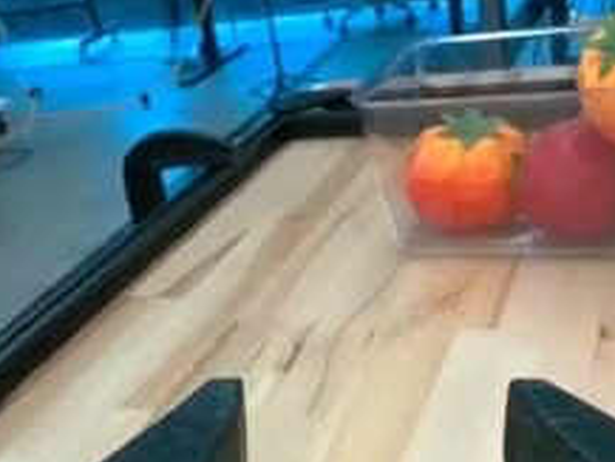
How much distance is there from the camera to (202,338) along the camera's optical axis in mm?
514

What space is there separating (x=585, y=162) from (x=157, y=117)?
3895 millimetres

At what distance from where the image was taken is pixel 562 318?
1.542ft

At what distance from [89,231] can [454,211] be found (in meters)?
2.751

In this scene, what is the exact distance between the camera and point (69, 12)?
5.482 metres

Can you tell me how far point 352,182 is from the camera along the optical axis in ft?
2.304

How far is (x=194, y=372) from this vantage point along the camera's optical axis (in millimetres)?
482

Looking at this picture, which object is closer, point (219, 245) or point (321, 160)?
point (219, 245)

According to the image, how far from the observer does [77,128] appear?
4376 millimetres

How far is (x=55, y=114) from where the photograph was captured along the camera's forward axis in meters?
4.643

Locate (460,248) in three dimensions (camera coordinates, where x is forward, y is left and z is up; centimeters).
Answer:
(55.7, -9.2, -1.1)

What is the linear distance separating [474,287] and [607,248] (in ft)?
0.260

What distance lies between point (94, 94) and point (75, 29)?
2.738 ft

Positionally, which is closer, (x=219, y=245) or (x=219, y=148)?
(x=219, y=245)

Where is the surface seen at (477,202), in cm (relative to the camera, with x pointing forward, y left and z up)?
(53.6, -9.8, 1.6)

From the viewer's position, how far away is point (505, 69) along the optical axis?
0.634 m

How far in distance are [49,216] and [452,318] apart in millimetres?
3038

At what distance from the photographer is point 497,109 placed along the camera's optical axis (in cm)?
49.5

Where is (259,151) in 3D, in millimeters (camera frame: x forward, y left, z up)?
(787, 41, 67)

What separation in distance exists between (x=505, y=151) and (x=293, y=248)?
6.47 inches
